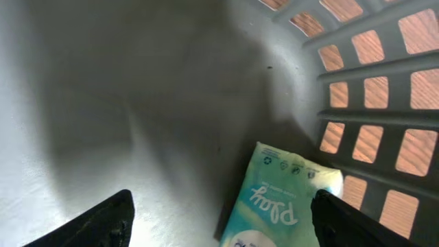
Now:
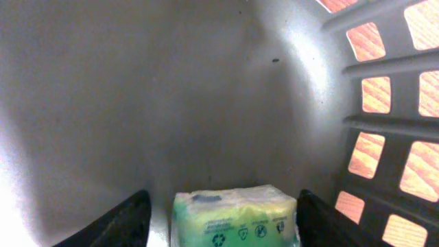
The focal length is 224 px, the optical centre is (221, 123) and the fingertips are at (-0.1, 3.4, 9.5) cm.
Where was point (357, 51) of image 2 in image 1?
[326, 64]
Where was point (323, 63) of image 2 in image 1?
[303, 72]
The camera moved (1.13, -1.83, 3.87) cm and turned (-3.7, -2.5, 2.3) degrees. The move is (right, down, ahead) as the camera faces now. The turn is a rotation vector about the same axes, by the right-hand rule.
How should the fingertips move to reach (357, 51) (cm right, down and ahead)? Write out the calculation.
Match in image 1: (326, 64)
Lens distortion: small
With the camera's turn undone = (326, 64) rotated by (3.7, 2.5, -2.3) degrees = (338, 42)
Disparity in x = 338 - 357 = -19 px
Pixels from centre = 338 - 221 = 117 px
Depth = (focal length * move right - pixels from centre * move ahead) / disparity = (224 * 1.13 - 117 * 3.87) / (-19) = (253.12 - 452.79) / (-19) = -199.67 / (-19) = 10.5 cm
Right of the camera = (x - centre x) * depth / focal length = (357 - 221) * 10.5 / 224 = 6.4 cm
Down from the camera = (y - centre y) * depth / focal length = (51 - 123) * 10.5 / 224 = -3.4 cm
From the fingertips = (right, down, depth) - fingertips = (6.4, -3.4, 10.5) - (-0.1, 3.4, 9.5) = (6.5, -6.8, 1.0) cm
Between the fingers? no
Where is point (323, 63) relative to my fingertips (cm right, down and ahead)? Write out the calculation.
Match in image 1: (303, 72)
Lens distortion: small
With the camera's turn undone = (303, 72) rotated by (3.7, 2.5, -2.3) degrees = (313, 52)
Disparity in y = 52 - 63 = -11 px
Pixels from centre = 52 - 123 = -71 px
Depth = (focal length * move down - pixels from centre * move ahead) / disparity = (224 * (-1.83) - (-71) * 3.87) / (-11) = (-409.92 - (-274.77)) / (-11) = -135.15 / (-11) = 12.3 cm
Right of the camera = (x - centre x) * depth / focal length = (323 - 221) * 12.3 / 224 = 5.6 cm
Down from the camera = (y - centre y) * depth / focal length = (63 - 123) * 12.3 / 224 = -3.3 cm
From the fingertips = (right, down, depth) - fingertips = (5.6, -3.3, 12.3) - (-0.1, 3.4, 9.5) = (5.7, -6.7, 2.8) cm
Between the fingers? no
